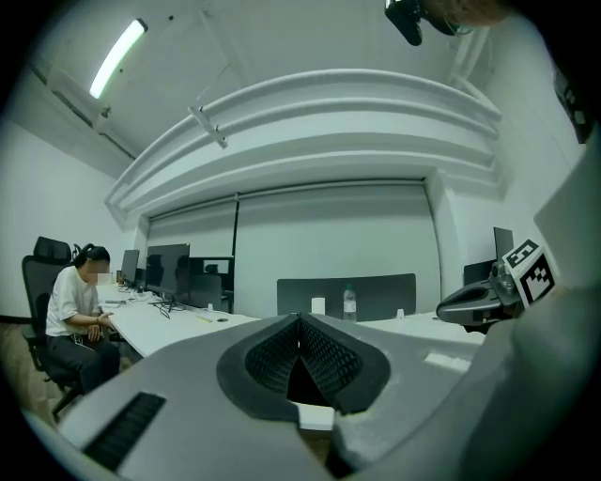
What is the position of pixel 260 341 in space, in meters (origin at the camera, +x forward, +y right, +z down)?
(0.065, -0.020, 0.053)

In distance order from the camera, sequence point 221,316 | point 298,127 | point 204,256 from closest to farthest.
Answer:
point 221,316 → point 298,127 → point 204,256

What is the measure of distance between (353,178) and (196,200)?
63.79 inches

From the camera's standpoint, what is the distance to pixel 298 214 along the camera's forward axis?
3.768 feet

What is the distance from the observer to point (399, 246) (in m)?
0.939

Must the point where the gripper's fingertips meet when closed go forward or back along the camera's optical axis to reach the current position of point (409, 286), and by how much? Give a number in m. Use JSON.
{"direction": "forward", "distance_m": 0.546}

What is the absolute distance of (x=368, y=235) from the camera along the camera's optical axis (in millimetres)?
1002

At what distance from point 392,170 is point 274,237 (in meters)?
1.096

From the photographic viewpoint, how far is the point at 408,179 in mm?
995

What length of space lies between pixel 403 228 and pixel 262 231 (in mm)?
1143

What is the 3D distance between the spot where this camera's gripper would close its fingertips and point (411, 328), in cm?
73.5

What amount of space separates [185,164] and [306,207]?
4.617 feet

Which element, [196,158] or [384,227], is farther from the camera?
[196,158]

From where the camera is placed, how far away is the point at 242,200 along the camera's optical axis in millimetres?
1298

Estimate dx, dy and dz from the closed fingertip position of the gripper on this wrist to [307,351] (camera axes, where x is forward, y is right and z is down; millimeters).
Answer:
(-18, -1, 30)

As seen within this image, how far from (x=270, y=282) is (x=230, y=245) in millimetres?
518

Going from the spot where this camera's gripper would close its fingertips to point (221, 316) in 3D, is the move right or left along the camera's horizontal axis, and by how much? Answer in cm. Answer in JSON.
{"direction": "left", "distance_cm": 50.1}

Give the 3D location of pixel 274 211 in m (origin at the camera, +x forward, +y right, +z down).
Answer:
(1.199, -0.210, -0.261)

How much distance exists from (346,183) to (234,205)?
1.057 m

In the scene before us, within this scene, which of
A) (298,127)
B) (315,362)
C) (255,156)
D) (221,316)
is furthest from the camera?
(255,156)

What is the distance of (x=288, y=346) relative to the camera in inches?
3.58

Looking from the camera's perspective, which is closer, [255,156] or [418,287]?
[418,287]

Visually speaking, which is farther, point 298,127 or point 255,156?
point 255,156

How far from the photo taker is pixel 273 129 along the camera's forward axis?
100.9 cm

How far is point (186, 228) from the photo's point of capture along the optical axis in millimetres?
1409

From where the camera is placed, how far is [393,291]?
2.195ft

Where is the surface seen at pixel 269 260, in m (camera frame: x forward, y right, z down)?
(1.115, -0.240, 0.149)
